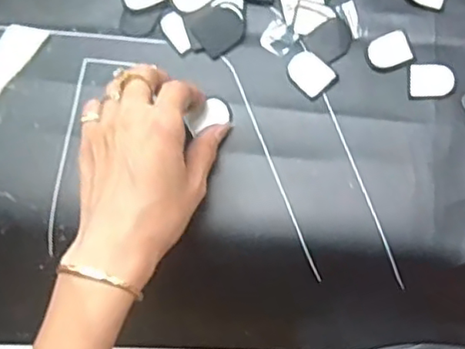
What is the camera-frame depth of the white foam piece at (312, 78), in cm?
43.3
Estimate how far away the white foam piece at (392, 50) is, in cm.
43.6
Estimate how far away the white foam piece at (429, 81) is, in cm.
42.9
